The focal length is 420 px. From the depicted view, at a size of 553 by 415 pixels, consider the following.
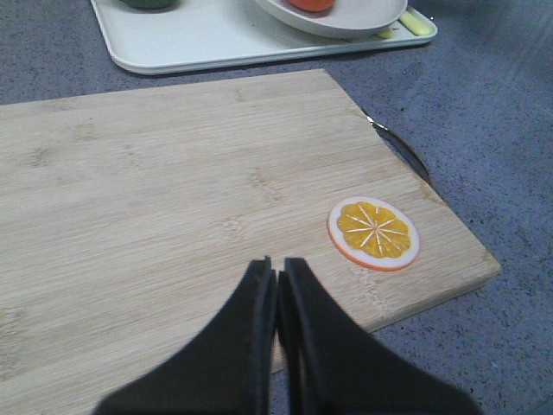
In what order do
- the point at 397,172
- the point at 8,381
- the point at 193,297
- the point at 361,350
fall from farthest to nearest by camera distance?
the point at 397,172, the point at 193,297, the point at 8,381, the point at 361,350

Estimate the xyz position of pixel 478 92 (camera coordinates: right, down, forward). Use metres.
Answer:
(0.212, -0.101, 0.451)

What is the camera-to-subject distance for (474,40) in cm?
54.0

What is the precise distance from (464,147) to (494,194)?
0.184 ft

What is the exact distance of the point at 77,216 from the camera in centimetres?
25.1

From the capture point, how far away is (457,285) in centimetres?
25.5

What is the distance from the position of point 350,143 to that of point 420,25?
0.897 feet

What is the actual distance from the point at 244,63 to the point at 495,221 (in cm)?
26.2

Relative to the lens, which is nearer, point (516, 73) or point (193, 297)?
point (193, 297)

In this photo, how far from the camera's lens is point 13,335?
20.0 cm

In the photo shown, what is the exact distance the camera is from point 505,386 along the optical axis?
0.761 feet

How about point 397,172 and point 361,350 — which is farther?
point 397,172

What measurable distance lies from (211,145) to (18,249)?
0.137m

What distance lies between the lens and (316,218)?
276 mm

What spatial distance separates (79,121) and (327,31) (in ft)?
0.843

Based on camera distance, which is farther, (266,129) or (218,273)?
(266,129)

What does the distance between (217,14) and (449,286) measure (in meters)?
0.385

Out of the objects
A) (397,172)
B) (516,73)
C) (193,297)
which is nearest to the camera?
(193,297)

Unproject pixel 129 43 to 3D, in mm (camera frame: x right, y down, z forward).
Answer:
(-144, -140, 414)

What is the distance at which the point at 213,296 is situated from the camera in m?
0.228

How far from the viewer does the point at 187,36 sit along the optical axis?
0.439m

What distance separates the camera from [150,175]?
0.281 m

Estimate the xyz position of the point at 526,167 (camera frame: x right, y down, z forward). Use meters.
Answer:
(0.217, -0.018, 0.371)
